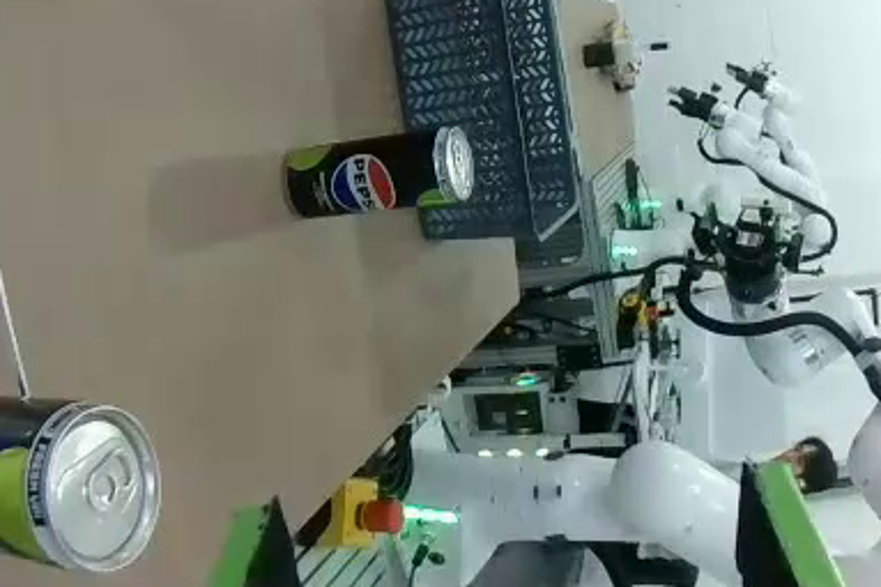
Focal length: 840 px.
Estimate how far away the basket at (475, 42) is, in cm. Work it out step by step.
Actual span ≈ 17.2 cm
Edges: (402, 114), (564, 89)
Span in pixels = √((564 − 402)² + (114 − 89)²) = 164 px
Distance = focal length × actual span ÷ span in pixels = 840 × 17.2 ÷ 164 = 88.1 cm
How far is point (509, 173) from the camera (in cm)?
82.0
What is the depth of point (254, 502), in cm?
56.0
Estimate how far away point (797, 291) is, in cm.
115.4
